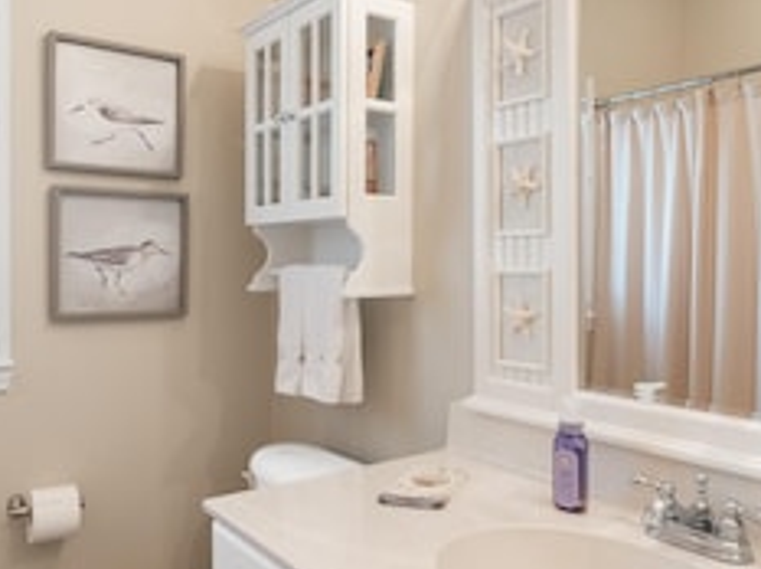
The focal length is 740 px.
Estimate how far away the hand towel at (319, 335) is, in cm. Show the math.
Endpoints: (319, 264), (319, 403)
Actual size ≈ 34.2 cm
Size in pixels = 403 - 264 = 139 px
Distance = focal length · actual size / size in pixels = 740 · 34.2 / 139 = 182.1 cm
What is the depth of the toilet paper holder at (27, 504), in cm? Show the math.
Endpoints: (5, 505), (81, 498)
Actual size ≈ 19.2 cm
Size in pixels = √((81 - 5)² + (505 - 498)²) = 76 px
Distance = focal length · actual size / size in pixels = 740 · 19.2 / 76 = 186.9 cm
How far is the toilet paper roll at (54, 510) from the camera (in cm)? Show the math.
Endpoints: (54, 485), (54, 542)
Actual size ≈ 14.4 cm
Size in pixels = 542 - 485 = 57 px
Distance = focal length · actual size / size in pixels = 740 · 14.4 / 57 = 186.9 cm
